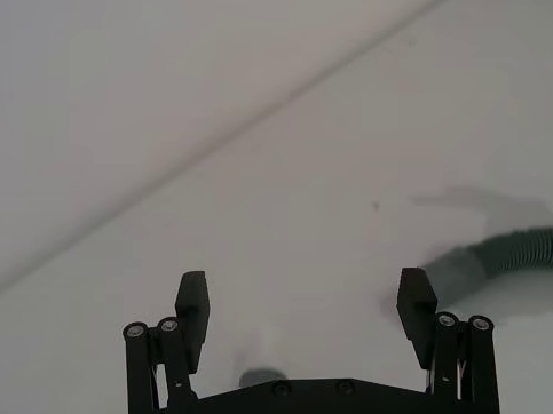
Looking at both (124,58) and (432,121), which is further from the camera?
(432,121)

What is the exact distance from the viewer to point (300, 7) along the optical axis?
40.7 centimetres

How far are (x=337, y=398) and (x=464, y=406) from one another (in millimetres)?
30

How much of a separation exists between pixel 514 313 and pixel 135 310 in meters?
0.233

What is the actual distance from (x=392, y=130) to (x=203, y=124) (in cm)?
17.6

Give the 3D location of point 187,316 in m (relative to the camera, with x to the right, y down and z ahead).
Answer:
(-0.029, 0.036, 0.148)

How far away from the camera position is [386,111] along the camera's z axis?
0.457m

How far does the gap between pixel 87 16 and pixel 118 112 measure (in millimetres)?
66

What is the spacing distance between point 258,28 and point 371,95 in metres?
0.157

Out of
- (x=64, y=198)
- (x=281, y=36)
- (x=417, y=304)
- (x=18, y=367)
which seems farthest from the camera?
(x=281, y=36)

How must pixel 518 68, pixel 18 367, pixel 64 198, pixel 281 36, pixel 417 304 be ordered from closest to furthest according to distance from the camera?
pixel 417 304 → pixel 18 367 → pixel 64 198 → pixel 281 36 → pixel 518 68

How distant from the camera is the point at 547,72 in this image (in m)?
0.494

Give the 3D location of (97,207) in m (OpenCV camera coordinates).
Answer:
(-0.138, 0.001, 0.352)

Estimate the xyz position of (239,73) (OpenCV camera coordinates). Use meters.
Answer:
(-0.031, -0.113, 0.392)

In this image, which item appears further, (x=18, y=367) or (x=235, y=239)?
(x=235, y=239)

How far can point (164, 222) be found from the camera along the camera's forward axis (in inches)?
13.77

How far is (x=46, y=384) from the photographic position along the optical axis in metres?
0.252

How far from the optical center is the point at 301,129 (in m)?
0.437

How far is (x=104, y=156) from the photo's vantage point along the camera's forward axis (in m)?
0.336

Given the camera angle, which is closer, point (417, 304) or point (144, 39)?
point (417, 304)

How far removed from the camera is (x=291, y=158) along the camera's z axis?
0.403 metres

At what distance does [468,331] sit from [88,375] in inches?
8.40

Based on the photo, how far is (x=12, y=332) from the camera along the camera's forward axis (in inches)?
11.12
